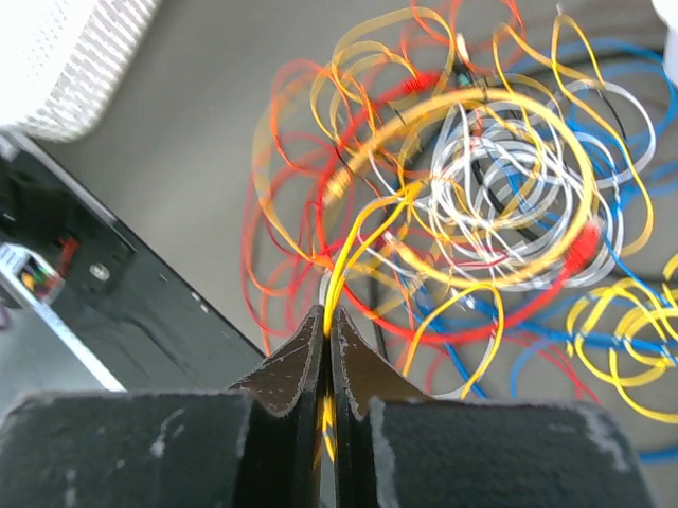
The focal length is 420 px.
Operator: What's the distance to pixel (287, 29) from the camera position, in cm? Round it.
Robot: 41 cm
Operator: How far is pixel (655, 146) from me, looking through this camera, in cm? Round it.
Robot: 33 cm
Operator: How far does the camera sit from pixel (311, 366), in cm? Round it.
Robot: 9 cm
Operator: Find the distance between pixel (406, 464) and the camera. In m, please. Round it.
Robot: 0.03 m
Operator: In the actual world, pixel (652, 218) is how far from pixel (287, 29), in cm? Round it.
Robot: 37 cm
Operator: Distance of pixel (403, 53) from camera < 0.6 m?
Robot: yes
